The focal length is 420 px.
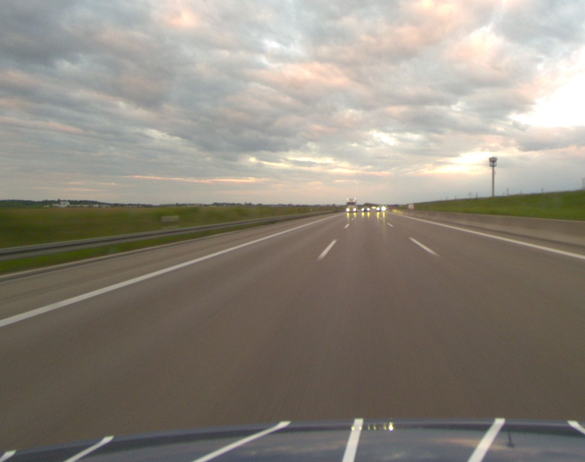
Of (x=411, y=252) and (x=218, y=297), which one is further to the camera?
(x=411, y=252)

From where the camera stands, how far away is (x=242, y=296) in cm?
840

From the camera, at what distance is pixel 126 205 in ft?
78.8

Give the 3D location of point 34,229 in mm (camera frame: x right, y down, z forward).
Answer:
(-8659, -116, 16138)

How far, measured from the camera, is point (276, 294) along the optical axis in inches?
329

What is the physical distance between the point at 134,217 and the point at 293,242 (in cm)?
930

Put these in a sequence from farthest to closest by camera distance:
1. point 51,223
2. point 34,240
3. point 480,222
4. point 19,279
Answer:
point 480,222, point 51,223, point 34,240, point 19,279

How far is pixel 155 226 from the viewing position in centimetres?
2460

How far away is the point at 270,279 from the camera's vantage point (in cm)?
1011

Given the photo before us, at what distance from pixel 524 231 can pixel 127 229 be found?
18.7 m

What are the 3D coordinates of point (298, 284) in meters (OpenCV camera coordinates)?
(0.22, 1.16, 9.21)

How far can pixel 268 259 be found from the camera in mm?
14045

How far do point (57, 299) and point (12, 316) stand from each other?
1.21 m

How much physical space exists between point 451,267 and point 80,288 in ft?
28.7

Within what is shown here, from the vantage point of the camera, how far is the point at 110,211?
2249cm

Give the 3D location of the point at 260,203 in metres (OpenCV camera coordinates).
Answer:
(-3.35, -3.36, 51.94)

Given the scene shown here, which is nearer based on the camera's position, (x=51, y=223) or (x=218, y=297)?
(x=218, y=297)

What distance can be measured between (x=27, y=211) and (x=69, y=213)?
2.22 m

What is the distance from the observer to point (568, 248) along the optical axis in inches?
492

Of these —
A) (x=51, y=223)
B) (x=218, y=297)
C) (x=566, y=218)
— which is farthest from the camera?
(x=51, y=223)

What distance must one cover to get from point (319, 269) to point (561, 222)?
30.9ft

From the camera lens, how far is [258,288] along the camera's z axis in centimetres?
916

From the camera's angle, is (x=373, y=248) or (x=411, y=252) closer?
(x=411, y=252)
